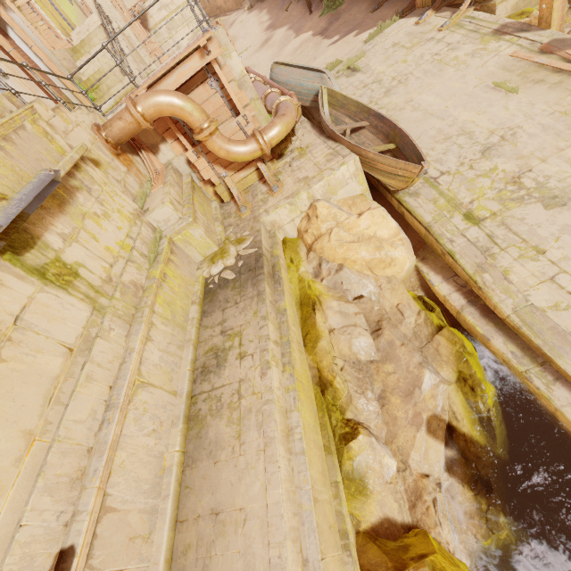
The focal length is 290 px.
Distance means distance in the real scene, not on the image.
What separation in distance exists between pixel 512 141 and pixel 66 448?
33.2ft

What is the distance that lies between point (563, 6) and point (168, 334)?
12674mm

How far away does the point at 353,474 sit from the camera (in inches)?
184

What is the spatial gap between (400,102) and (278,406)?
32.1ft

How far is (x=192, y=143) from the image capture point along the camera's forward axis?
7789mm

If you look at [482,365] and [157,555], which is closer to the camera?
[157,555]

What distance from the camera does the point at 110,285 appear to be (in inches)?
189

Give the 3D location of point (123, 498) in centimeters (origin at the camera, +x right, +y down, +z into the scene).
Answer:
(-197, 258, 347)

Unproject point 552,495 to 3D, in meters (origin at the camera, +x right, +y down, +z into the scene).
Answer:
(4.45, 3.50, 4.76)

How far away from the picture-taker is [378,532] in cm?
451

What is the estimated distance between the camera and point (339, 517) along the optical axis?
13.5ft

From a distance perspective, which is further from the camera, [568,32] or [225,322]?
[568,32]

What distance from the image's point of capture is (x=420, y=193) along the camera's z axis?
710cm

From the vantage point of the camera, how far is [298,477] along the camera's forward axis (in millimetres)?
3771

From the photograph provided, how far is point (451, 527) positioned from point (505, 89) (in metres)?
9.98

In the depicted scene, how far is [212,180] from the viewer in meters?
8.26

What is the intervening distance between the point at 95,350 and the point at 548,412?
740cm

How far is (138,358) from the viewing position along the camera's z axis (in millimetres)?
4430

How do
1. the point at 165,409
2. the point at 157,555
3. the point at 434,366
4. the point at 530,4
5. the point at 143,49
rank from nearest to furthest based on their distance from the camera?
1. the point at 157,555
2. the point at 165,409
3. the point at 434,366
4. the point at 530,4
5. the point at 143,49

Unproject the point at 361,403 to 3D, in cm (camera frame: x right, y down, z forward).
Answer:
(137, 212, 512)

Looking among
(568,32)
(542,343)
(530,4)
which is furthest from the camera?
(530,4)

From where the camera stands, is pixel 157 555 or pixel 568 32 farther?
pixel 568 32

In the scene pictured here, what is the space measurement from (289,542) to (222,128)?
27.4 feet
